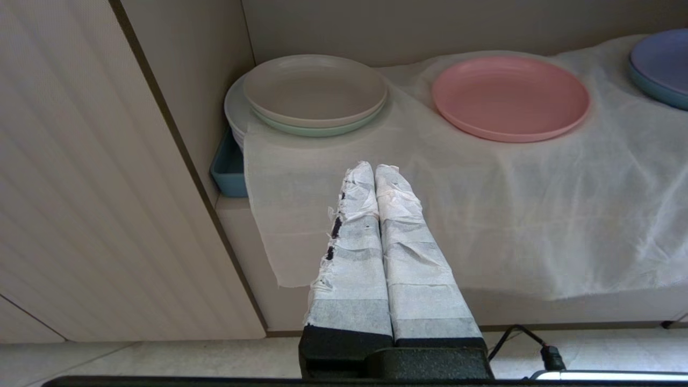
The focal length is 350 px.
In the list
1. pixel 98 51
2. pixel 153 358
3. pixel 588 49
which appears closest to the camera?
pixel 98 51

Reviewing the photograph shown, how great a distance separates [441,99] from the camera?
489mm

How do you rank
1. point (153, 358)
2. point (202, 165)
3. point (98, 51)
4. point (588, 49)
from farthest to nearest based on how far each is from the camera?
point (153, 358) → point (588, 49) → point (202, 165) → point (98, 51)

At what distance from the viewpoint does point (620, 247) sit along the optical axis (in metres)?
0.47

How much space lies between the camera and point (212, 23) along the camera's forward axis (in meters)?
0.47

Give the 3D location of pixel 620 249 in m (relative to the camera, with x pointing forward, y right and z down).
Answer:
(0.471, 0.372, 0.069)

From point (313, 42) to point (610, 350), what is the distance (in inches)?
32.17

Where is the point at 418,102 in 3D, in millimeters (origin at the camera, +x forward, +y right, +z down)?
(485, 101, -133)

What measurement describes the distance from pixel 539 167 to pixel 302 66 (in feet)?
1.23

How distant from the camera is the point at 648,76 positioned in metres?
0.47

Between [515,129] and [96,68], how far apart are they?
1.499ft

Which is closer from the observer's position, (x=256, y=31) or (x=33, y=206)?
(x=33, y=206)

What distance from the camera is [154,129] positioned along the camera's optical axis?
1.123ft

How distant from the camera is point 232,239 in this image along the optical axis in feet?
1.62

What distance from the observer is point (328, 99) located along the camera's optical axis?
0.50 metres

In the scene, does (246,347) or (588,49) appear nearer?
(588,49)

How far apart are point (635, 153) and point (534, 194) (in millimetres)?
130

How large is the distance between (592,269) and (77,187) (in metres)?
0.67

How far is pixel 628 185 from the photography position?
1.407ft

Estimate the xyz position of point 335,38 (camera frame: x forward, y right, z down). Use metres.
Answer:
(0.639, -0.019, -0.291)

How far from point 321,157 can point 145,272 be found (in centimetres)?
33.0

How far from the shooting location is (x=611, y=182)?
430 millimetres

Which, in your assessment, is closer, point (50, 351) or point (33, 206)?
point (33, 206)
